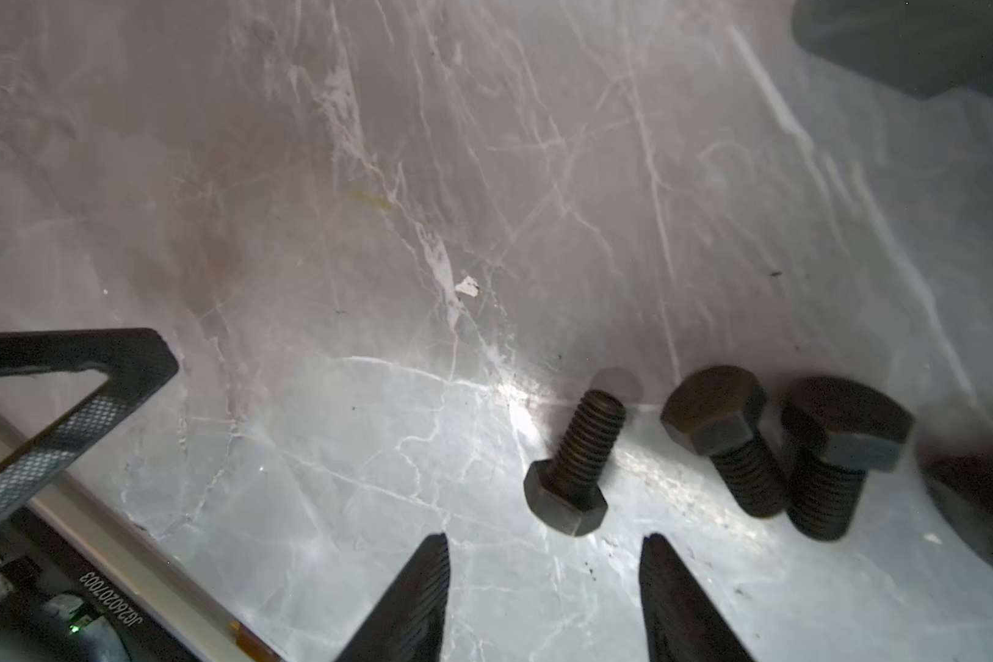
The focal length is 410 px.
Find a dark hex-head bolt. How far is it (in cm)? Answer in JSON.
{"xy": [848, 430], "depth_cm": 8.4}
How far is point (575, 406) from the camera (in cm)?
12.5
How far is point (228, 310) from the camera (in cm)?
16.2
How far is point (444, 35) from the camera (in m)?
0.115
